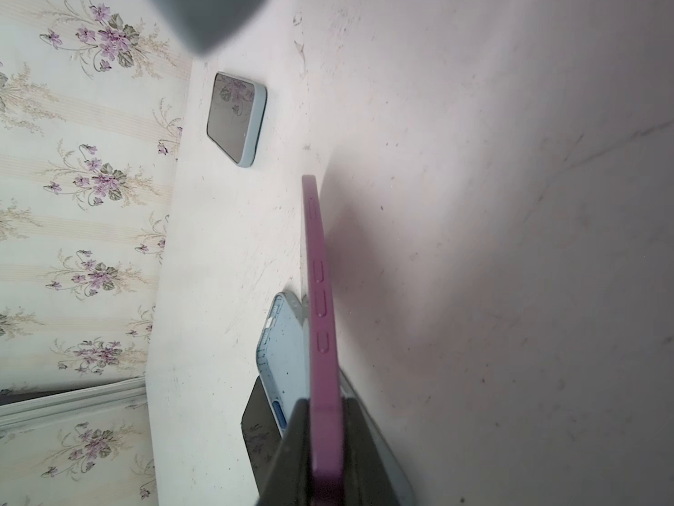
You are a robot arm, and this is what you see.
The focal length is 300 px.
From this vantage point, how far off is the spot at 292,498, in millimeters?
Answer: Approx. 61 millimeters
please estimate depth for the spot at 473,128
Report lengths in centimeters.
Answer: Approx. 12.6 centimeters
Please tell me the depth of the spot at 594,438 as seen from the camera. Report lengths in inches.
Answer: Approx. 3.8 inches
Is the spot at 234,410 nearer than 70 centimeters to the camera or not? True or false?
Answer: True
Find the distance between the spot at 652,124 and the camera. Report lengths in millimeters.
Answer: Approx. 87 millimeters
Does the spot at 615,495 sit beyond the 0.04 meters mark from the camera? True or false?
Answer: True
